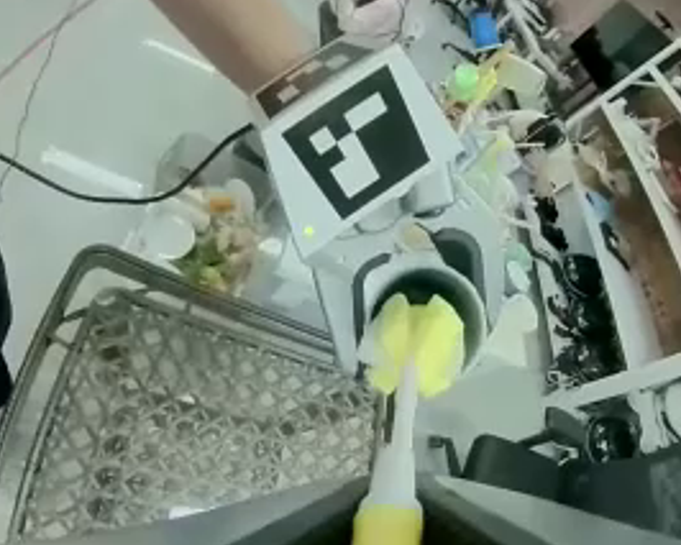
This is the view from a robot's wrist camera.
<question>How far is the point at 441,459 located from the point at 195,98?
A. 16.21 m B. 8.03 m C. 1.97 m D. 3.98 m</question>
<answer>C.</answer>
<question>What depth does the camera see the point at 198,149 at?
A. 0.17 m B. 1.31 m C. 0.67 m D. 0.34 m</question>
<answer>B.</answer>
<question>For the point at 80,72 and the point at 413,282, whose distance to the camera is larger?
A. the point at 80,72 B. the point at 413,282</question>
<answer>A.</answer>
<question>Of the two, the point at 584,165 and the point at 579,482, which is closest to the camera?
A. the point at 579,482 B. the point at 584,165</question>
<answer>A.</answer>
<question>Which is the far one, the point at 441,459 or the point at 195,98?
A. the point at 195,98 B. the point at 441,459</question>
<answer>A.</answer>
<question>I'm wondering how far the point at 413,282 is from the point at 80,72.
A. 2.00 m B. 1.02 m</question>
<answer>A.</answer>
